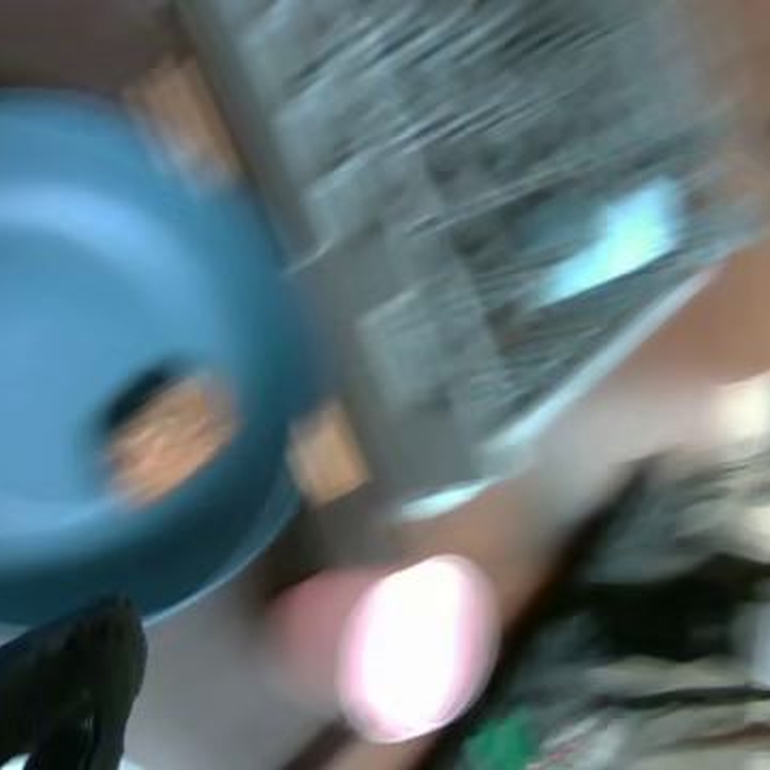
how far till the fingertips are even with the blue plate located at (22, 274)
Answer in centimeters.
around 20.8 centimeters
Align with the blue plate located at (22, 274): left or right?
left
